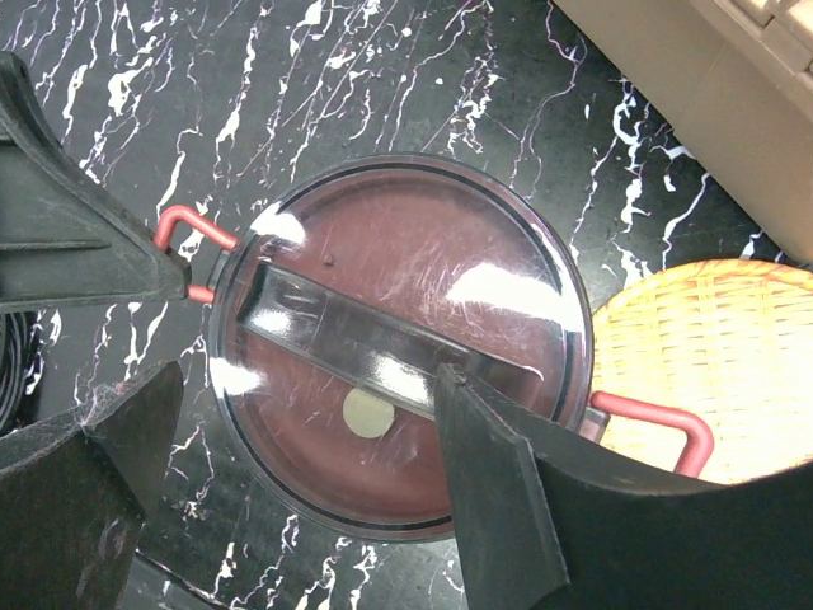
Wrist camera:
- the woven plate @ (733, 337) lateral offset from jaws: 0.235 meters to the right
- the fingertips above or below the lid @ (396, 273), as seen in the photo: below
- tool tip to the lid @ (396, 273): 0.073 meters
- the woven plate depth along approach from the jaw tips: 0.101 meters
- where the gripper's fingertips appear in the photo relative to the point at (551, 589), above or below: above
